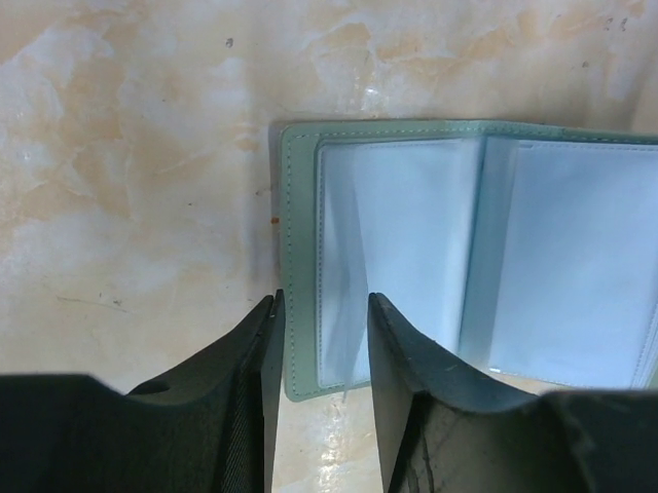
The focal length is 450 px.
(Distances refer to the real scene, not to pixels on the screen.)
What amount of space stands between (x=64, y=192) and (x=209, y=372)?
8.1 centimetres

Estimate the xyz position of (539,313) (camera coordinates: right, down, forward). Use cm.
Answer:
(7.8, 2.5, 16.5)

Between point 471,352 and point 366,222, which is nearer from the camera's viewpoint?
point 366,222

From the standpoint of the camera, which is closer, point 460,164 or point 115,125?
point 115,125

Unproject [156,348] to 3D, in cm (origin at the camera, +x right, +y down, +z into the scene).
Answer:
(-6.0, 3.6, 15.5)

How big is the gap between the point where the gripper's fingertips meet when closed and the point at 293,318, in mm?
19

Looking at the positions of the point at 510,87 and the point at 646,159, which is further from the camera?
the point at 510,87

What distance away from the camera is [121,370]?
154 millimetres

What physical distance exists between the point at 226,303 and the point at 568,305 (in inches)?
4.82

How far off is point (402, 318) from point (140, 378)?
99 mm

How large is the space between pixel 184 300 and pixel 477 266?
110 mm

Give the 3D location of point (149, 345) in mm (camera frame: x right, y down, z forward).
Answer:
(-62, 35, 153)

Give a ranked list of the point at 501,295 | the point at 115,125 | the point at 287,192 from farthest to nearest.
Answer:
the point at 501,295 → the point at 287,192 → the point at 115,125

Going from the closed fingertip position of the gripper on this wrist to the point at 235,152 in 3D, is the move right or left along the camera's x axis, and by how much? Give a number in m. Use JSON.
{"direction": "left", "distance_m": 0.028}

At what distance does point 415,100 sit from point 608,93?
0.271ft

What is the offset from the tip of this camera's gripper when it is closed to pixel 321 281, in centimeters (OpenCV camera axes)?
(-0.1, -0.7, 1.1)

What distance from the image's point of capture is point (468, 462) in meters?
0.05

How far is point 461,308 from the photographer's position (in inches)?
7.22

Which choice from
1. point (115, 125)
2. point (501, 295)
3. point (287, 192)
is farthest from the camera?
point (501, 295)

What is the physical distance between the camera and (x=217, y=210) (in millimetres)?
143

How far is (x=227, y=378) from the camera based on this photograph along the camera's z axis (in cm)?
7.8

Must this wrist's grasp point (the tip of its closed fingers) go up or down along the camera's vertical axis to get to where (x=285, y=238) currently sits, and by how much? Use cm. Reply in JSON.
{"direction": "up", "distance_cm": 2.2}

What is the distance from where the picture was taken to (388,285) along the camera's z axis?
168mm

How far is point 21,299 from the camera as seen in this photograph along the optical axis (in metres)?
0.14

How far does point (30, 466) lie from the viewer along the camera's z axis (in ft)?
0.10

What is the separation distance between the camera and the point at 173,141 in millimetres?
131

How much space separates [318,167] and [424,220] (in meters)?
0.04
